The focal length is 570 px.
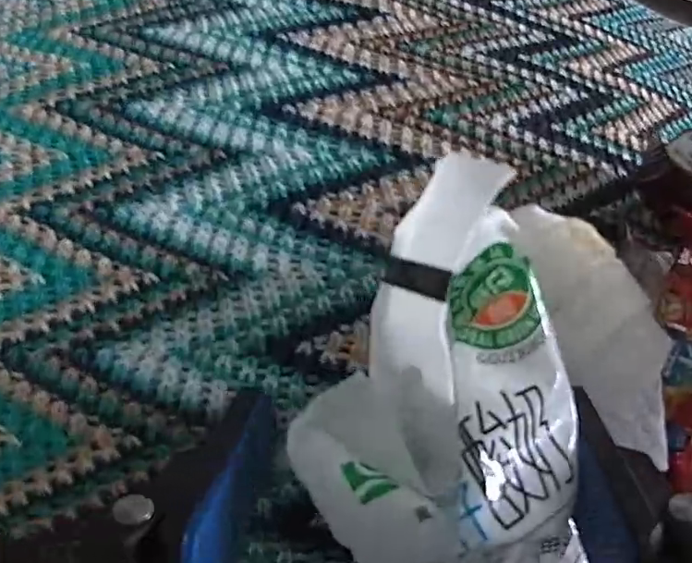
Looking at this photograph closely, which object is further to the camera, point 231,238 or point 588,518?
point 231,238

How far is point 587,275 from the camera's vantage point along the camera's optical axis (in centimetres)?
12.7

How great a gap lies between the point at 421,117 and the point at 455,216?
103mm

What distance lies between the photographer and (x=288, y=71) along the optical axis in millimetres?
188

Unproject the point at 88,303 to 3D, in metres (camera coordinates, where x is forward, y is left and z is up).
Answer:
(0.134, 0.066, -0.006)

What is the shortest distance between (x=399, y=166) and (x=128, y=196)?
82 millimetres

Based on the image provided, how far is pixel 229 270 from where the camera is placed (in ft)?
0.477

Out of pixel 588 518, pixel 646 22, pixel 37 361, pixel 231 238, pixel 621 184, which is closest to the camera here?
pixel 588 518

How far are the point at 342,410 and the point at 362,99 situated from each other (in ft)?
0.404

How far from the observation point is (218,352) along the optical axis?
0.134 meters

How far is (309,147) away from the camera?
0.561 ft

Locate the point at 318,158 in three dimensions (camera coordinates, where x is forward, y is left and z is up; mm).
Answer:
(169, 9, 37)

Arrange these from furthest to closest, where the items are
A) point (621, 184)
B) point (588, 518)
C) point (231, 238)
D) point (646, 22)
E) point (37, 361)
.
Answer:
1. point (646, 22)
2. point (621, 184)
3. point (231, 238)
4. point (37, 361)
5. point (588, 518)

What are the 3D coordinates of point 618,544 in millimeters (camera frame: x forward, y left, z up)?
(73, -41, -41)

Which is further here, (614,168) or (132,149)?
(614,168)

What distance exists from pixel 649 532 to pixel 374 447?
4.7cm

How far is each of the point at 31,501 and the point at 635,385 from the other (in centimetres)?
14.0

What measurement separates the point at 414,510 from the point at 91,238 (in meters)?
0.109

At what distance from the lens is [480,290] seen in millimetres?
90

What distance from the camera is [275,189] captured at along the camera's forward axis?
0.161 m

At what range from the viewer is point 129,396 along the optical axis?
4.90 inches

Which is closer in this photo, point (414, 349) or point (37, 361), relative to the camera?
point (414, 349)

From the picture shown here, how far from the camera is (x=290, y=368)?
0.134 meters
